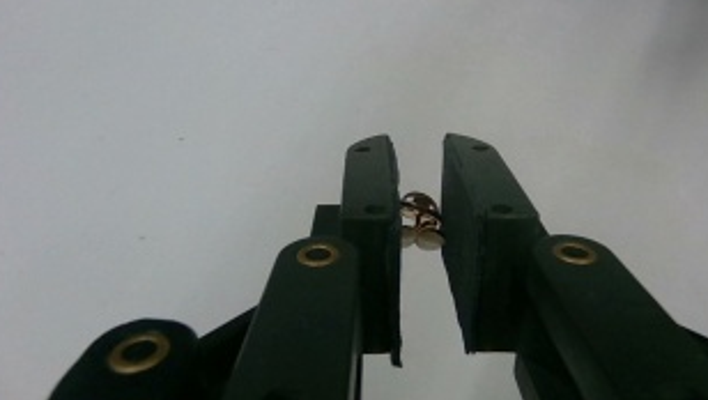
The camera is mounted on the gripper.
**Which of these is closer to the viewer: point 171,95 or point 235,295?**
point 235,295

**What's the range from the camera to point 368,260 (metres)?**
0.082 m

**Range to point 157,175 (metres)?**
0.209 m

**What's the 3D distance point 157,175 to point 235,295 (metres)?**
0.064 m

